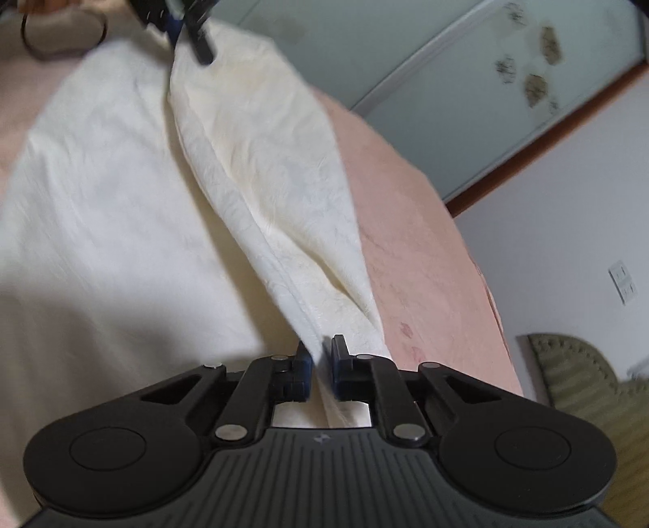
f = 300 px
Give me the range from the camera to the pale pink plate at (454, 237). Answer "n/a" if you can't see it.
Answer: n/a
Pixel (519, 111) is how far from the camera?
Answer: 999 mm
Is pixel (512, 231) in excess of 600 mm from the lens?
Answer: Yes
